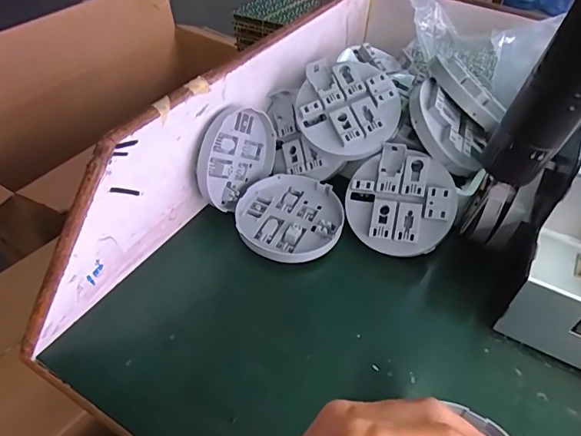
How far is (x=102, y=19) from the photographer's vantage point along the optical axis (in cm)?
121.8

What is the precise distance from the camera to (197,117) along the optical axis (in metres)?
0.39

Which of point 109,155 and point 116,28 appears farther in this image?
point 116,28

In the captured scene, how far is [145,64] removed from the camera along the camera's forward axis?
1.46 meters

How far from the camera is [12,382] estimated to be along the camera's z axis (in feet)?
1.99

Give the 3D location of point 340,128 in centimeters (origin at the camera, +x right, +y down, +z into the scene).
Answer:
(4.9, -8.8, 43.5)

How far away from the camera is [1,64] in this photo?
3.283 ft

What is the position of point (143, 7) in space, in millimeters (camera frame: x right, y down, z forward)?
(-442, -634, 1330)

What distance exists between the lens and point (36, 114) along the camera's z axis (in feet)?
3.96

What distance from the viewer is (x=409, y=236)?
41.3 cm

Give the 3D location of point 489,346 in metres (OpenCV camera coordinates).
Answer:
(0.167, 0.108, 0.372)

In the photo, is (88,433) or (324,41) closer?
(324,41)

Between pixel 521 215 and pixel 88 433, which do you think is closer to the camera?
pixel 521 215

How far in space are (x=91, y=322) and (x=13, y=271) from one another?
0.43 m

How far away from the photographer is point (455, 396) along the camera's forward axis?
1.121 ft

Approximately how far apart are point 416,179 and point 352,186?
0.203ft

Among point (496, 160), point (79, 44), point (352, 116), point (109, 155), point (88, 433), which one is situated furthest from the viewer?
point (79, 44)

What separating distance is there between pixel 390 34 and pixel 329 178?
0.33 metres

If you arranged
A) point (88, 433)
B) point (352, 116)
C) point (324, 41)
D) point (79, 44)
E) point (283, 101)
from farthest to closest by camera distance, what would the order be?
point (79, 44), point (88, 433), point (324, 41), point (283, 101), point (352, 116)

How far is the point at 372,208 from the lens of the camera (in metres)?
0.43

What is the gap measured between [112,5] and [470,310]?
1.25 meters

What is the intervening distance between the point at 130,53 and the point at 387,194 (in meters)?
1.21

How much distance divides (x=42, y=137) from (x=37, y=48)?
0.31m
